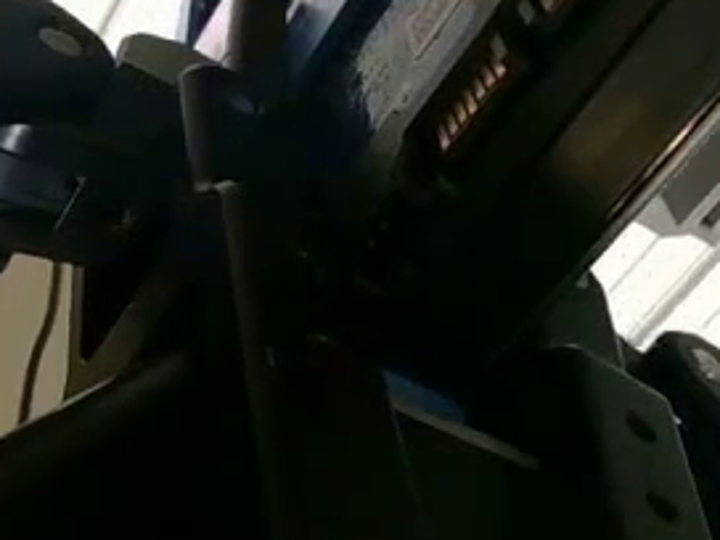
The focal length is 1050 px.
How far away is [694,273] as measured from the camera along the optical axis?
37.4cm

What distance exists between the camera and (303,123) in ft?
0.41

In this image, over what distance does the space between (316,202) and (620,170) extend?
0.104ft

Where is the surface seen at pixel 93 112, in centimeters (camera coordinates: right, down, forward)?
(-2.7, -1.6, 10.4)

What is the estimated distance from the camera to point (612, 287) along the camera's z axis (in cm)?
37.5

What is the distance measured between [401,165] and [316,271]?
0.056 feet

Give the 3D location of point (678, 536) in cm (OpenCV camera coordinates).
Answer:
(2.5, 2.1, 8.6)

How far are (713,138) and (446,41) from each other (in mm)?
243

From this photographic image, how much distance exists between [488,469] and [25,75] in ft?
0.18

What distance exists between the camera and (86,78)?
100 millimetres

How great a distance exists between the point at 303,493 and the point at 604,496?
0.03m

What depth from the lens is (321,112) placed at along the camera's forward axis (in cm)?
12.2

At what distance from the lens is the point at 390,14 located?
117 millimetres

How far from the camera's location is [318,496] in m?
0.07

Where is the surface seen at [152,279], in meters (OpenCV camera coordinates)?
(-0.020, 0.001, 0.100)

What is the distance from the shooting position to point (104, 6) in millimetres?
304

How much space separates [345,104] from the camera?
119mm

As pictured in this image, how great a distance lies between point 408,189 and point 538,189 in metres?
0.01
